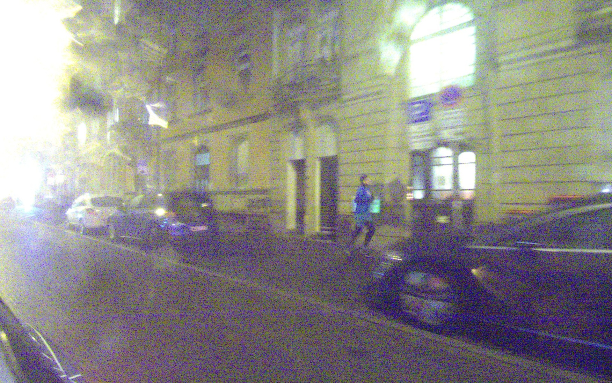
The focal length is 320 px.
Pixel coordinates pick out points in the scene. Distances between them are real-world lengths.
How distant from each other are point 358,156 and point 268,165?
3649 mm

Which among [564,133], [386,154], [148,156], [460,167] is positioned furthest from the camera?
[148,156]

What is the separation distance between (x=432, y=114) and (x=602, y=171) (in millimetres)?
3005

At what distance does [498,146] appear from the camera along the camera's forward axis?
6.42 metres

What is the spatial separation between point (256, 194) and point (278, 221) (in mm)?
1498

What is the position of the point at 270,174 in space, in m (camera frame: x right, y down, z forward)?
(-1.06, -0.55, 11.00)

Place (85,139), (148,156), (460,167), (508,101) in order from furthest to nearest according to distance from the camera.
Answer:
(85,139)
(148,156)
(460,167)
(508,101)

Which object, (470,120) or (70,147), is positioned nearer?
(470,120)

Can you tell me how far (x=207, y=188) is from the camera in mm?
14000

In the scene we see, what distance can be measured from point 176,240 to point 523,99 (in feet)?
27.2

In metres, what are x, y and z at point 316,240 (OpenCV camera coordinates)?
(0.47, 1.44, 9.37)

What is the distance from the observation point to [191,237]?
8359 mm

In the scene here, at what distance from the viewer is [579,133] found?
562cm

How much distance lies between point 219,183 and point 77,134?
21.9 m

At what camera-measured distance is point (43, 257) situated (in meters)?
7.57

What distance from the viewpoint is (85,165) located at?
26260 mm

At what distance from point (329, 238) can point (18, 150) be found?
62.5m

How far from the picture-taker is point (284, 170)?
10.6 meters

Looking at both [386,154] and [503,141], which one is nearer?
[503,141]

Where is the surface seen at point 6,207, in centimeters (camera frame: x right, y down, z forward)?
(-3175, 176, 3428)

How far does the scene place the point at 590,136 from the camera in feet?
18.1

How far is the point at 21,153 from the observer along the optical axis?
159 feet

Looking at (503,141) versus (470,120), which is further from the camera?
(503,141)
